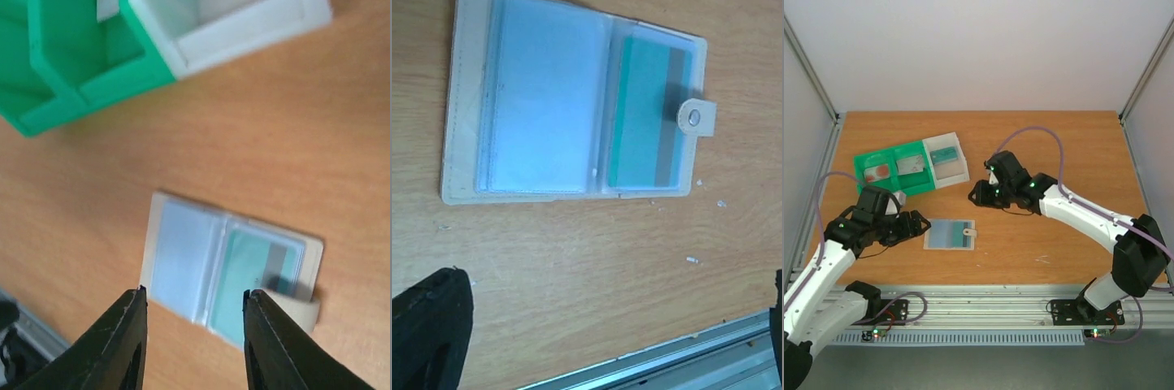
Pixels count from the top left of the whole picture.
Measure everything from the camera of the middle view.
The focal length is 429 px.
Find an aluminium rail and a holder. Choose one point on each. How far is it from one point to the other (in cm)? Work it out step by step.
Aluminium rail: pixel (731, 355), depth ≈ 34.5 cm
Holder: pixel (490, 107), depth ≈ 20.1 cm
Offset across the image ≈ 24.3 cm
Depth offset = 34.5 − 20.1 = 14.4 cm
Distance = √(offset across the image² + depth offset²) = √(24.3² + 14.4²) = 28.2 cm
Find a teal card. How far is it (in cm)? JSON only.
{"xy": [646, 115], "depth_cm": 25.1}
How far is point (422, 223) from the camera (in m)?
0.196
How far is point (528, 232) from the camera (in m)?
0.228
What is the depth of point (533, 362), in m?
0.239
